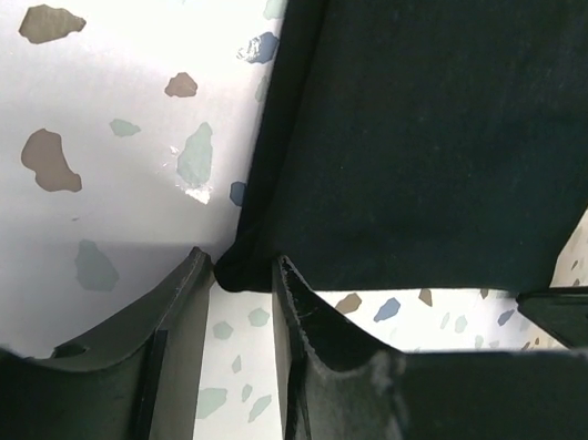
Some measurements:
Fingertips to the black t-shirt at (422, 89): how far (centimeters)?
=> 10.4 centimeters
